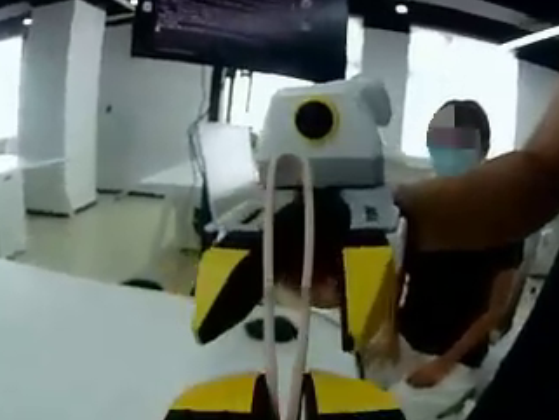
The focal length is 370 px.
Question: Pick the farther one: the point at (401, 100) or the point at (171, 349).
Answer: Looking at the point at (401, 100) and the point at (171, 349), the one further back is the point at (401, 100).

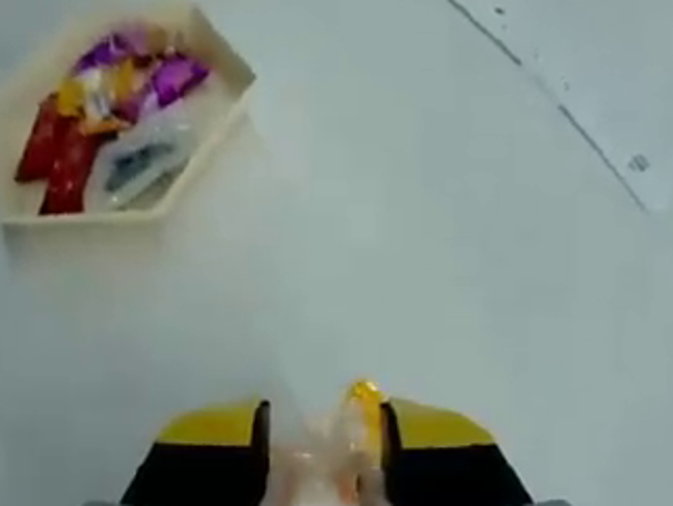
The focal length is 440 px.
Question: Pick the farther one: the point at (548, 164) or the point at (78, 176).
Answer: Looking at the point at (548, 164) and the point at (78, 176), the one further back is the point at (548, 164).

